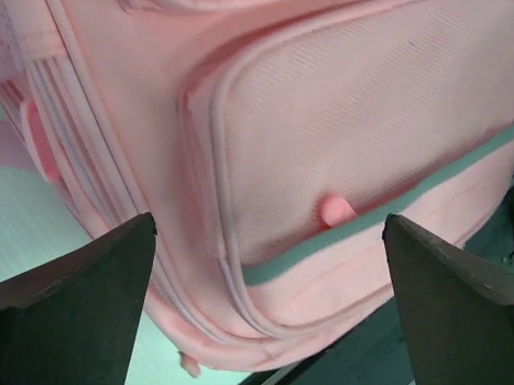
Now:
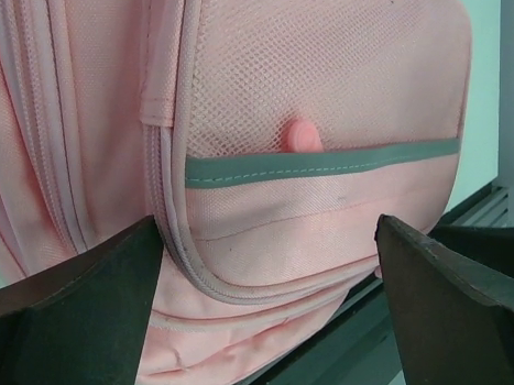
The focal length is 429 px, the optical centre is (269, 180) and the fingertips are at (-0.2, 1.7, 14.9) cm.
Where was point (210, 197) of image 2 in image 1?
[267, 285]
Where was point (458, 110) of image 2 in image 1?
out of view
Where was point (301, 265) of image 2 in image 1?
[353, 293]
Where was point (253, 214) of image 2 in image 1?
[303, 279]
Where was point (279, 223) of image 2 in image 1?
[326, 275]
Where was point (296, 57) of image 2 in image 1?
[319, 151]
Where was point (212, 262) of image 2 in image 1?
[280, 320]
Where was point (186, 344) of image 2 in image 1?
[273, 346]
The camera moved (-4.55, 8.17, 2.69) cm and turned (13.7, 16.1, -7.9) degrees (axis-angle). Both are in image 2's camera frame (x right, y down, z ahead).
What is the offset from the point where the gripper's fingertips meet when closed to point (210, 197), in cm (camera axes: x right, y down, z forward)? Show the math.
In image 1: (267, 285)
Lens distortion: small
With the camera's turn undone = (267, 285) rotated by (-13.7, -16.1, 7.9) degrees = (112, 401)
Disparity in y = 401 − 197 = 204 px
Pixels from centre = 401 − 180 = 221 px
Depth = (focal length × move down − pixels from centre × move ahead) ÷ disparity = (429 × 8.17 − 221 × 2.69) ÷ 204 = (3504.93 − 594.49) ÷ 204 = 2910.44 ÷ 204 = 14.3 cm
Right of the camera = (x − centre x) × depth ÷ focal length = (210 − 269) × 14.3 ÷ 429 = -2.0 cm
Down from the camera = (y − centre y) × depth ÷ focal length = (197 − 180) × 14.3 ÷ 429 = 0.6 cm
Offset = (right, down, depth) − fingertips = (-2.0, 0.6, 14.3) − (-0.2, 1.7, 14.9) = (-1.8, -1.1, -0.6) cm
Between the fingers? maybe
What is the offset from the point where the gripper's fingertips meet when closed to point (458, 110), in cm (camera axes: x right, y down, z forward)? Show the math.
In image 1: out of view, so can't triangulate
Estimated depth ≈ 26.9 cm
Right of the camera ≈ 12.1 cm
Down from the camera ≈ -4.4 cm
Offset = (right, down, depth) − fingertips = (12.1, -4.4, 26.9) − (-0.2, 1.7, 14.9) = (12.3, -6.1, 12.0) cm
Between the fingers? no
